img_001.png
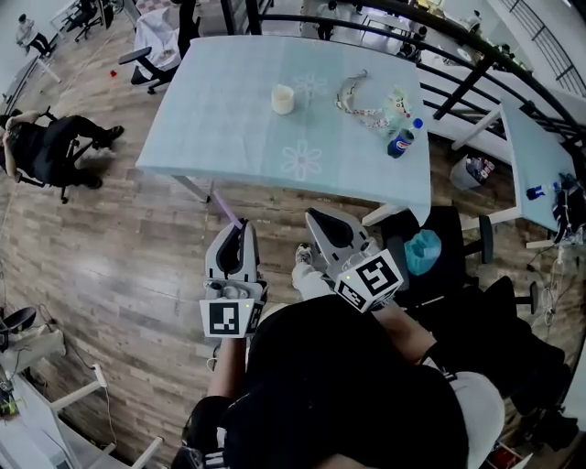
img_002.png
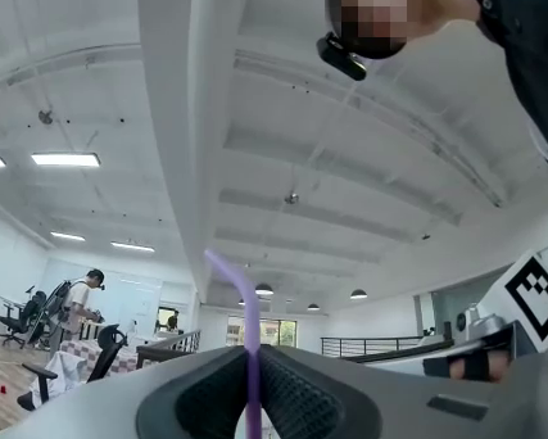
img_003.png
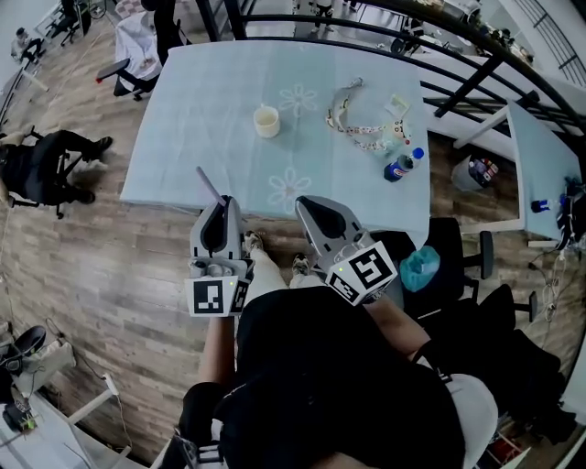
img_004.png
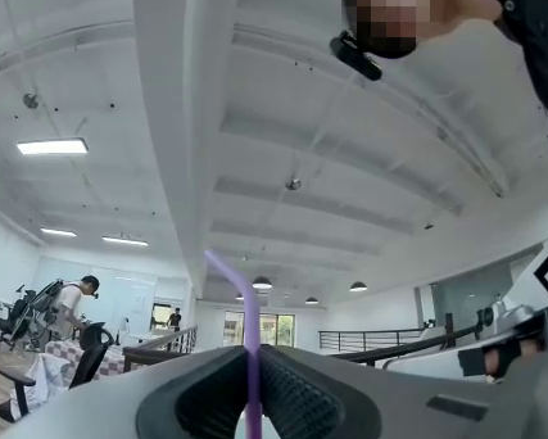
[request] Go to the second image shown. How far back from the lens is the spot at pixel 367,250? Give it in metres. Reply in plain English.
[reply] The range from the camera to the spot at pixel 367,250 is 6.06 metres.
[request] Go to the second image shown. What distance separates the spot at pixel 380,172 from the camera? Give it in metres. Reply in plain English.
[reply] As far as I can tell, the spot at pixel 380,172 is 3.31 metres from the camera.
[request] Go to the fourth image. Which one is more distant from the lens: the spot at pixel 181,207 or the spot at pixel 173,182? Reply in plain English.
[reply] As for the spot at pixel 181,207 and the spot at pixel 173,182, the farther away is the spot at pixel 181,207.
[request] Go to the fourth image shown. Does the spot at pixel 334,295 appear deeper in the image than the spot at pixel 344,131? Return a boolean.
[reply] true
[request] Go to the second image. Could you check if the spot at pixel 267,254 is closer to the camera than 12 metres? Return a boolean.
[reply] true
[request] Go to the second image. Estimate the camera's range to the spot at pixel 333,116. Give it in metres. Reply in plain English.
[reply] The distance between the lens and the spot at pixel 333,116 is 2.46 metres.
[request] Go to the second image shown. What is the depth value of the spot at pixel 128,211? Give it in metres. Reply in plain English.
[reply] The range from the camera to the spot at pixel 128,211 is 4.23 metres.
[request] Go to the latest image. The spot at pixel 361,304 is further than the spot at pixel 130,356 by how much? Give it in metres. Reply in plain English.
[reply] From the viewpoint, the spot at pixel 361,304 is farther than the spot at pixel 130,356 by approximately 5.69 metres.
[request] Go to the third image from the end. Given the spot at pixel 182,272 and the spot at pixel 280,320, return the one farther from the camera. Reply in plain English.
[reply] Between the spot at pixel 182,272 and the spot at pixel 280,320, the more distant from the lens is the spot at pixel 280,320.
